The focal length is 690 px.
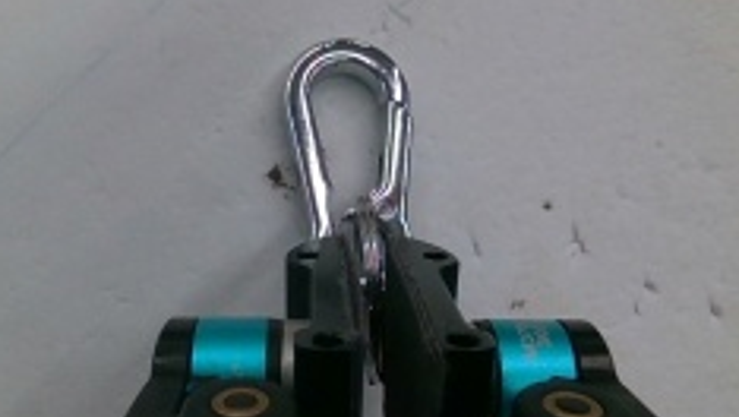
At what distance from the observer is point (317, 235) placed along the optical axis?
117 millimetres

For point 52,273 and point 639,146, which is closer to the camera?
point 52,273

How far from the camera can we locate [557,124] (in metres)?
0.140

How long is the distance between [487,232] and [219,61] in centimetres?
6.0

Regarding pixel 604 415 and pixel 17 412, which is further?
pixel 17 412

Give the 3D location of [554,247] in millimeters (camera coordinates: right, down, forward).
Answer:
(34, 8, 133)

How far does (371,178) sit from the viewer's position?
0.129 m

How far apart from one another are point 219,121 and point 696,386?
0.102m

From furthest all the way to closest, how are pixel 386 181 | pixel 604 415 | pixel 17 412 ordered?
pixel 386 181 → pixel 17 412 → pixel 604 415

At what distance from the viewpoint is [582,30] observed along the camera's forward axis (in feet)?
0.481

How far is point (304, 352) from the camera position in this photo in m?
0.075

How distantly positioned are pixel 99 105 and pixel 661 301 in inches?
4.39

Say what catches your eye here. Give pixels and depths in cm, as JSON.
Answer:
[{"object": "shiny silver carabiner", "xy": [352, 134], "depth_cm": 13.0}]

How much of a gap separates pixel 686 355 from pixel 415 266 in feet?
0.234

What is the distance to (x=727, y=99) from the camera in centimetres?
15.0

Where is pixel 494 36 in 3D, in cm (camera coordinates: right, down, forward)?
(2.4, -3.4, 14.2)

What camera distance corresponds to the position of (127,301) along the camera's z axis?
0.114 m

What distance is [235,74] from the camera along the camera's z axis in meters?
0.128
